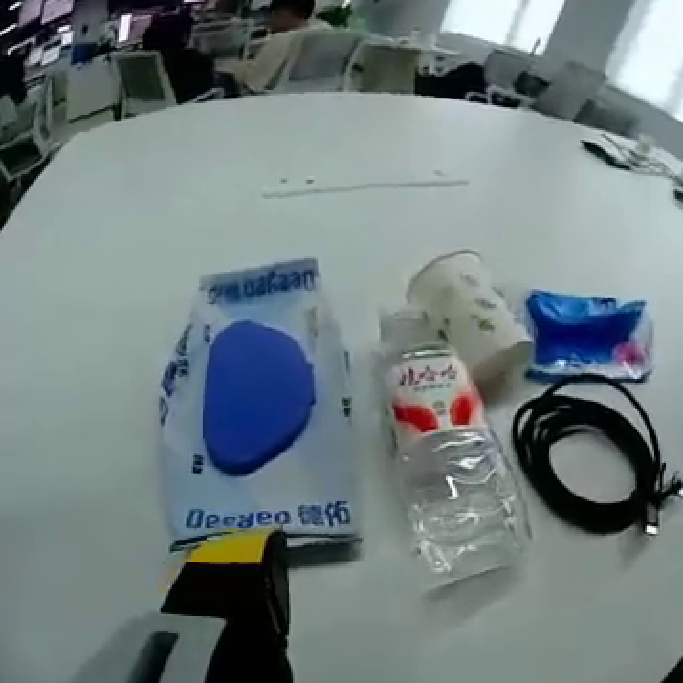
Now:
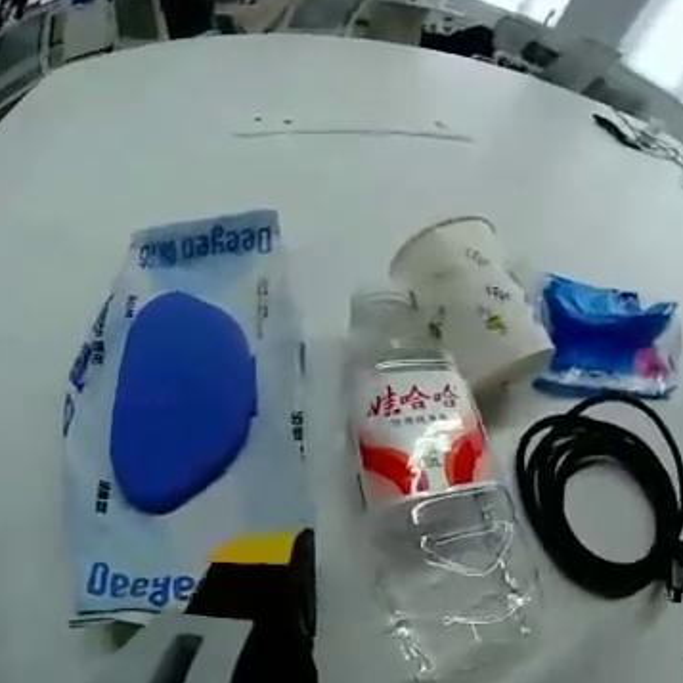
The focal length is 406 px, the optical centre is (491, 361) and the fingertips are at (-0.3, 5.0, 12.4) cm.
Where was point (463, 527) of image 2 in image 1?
[470, 475]
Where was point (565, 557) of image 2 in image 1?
[555, 500]
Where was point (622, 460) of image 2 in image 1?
[602, 428]
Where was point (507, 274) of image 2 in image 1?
[493, 290]
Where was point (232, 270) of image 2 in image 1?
[286, 303]
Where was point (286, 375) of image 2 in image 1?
[336, 374]
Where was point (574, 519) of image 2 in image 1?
[560, 471]
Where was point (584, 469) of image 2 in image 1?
[568, 436]
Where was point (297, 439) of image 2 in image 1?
[347, 416]
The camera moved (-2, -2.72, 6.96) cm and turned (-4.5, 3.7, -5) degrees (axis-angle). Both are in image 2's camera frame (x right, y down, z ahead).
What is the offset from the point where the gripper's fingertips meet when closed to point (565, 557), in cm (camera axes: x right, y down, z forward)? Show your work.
Same point in image 1: (555, 500)
Lens distortion: too large to triangulate
Estimated depth ≈ 18.1 cm
Right of the camera ≈ 3.6 cm
Down from the camera ≈ 9.7 cm
Offset = (right, down, depth) − fingertips = (3.6, 9.7, 18.1) − (-0.3, 5.0, 12.4) = (3.9, 4.7, 5.7) cm
Between the fingers? no
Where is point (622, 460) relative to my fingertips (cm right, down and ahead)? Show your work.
Same point in image 1: (602, 428)
Lens distortion: small
Without the rotation = (602, 428) rotated by (4.5, -3.7, 5) degrees = (569, 403)
Disparity in y = 403 − 460 = -57 px
Pixels from centre = 403 − 361 = 42 px
Depth = (focal length × move down − pixels from centre × move ahead) / disparity = (406 × (-2.72) − 42 × 6.96) / (-57) = (-1104.32 − 292.32) / (-57) = -1396.64 / (-57) = 24.5 cm
Right of the camera ≈ 8.4 cm
Down from the camera ≈ 6.3 cm
Offset = (right, down, depth) − fingertips = (8.4, 6.3, 24.5) − (-0.3, 5.0, 12.4) = (8.7, 1.3, 12.1) cm
Between the fingers? no
